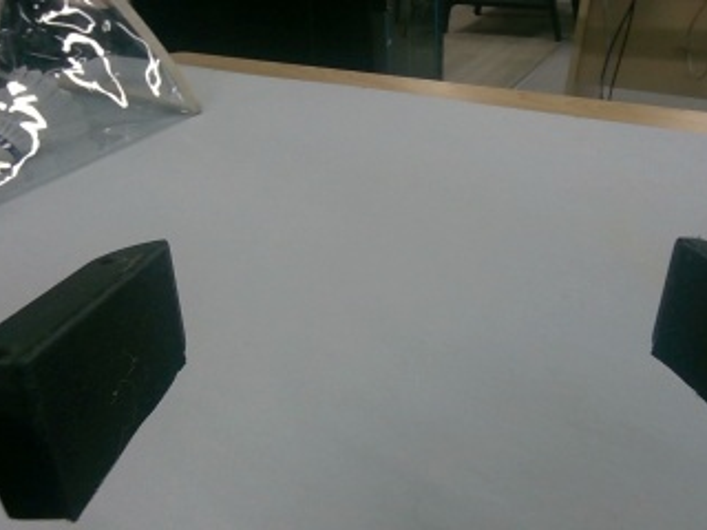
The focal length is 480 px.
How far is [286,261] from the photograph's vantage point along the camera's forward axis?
266 millimetres

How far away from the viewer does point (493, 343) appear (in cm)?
20.5

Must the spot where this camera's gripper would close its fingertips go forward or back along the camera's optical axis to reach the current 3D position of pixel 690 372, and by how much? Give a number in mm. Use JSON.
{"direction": "back", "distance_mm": 32}

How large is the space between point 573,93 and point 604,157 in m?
1.28

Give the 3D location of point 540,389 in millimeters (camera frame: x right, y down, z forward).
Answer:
(73, 49, 183)

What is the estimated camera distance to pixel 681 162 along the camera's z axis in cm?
30.4

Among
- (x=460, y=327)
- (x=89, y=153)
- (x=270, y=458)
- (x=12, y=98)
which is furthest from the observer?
(x=12, y=98)

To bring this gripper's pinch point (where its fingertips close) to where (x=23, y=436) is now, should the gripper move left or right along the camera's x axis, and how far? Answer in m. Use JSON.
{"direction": "left", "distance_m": 0.055}

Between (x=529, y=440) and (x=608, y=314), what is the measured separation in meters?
0.08

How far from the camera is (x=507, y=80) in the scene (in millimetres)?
2413

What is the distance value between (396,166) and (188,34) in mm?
1225

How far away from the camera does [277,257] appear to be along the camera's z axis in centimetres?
27.1

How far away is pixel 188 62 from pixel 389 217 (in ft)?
1.71

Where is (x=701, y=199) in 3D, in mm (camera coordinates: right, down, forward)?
(204, -38, 267)

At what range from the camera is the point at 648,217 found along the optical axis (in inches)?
10.28

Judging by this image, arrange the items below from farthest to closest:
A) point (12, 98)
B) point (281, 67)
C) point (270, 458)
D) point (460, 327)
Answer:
point (281, 67) → point (12, 98) → point (460, 327) → point (270, 458)

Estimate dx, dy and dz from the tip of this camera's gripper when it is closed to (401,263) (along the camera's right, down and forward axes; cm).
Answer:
(1.0, -0.7, 14.2)

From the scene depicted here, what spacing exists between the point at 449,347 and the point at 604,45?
143.8 cm

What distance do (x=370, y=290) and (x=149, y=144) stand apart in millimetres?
271

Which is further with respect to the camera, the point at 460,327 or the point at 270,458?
the point at 460,327

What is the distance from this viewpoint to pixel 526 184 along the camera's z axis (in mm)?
302

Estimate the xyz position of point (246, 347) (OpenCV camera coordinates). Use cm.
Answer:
(-4.8, 3.7, 22.0)

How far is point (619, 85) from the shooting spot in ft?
4.35

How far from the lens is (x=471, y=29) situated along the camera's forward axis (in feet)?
10.66

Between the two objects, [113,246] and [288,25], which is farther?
[288,25]

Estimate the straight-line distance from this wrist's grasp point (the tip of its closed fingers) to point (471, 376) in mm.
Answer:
95

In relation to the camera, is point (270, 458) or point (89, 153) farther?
point (89, 153)
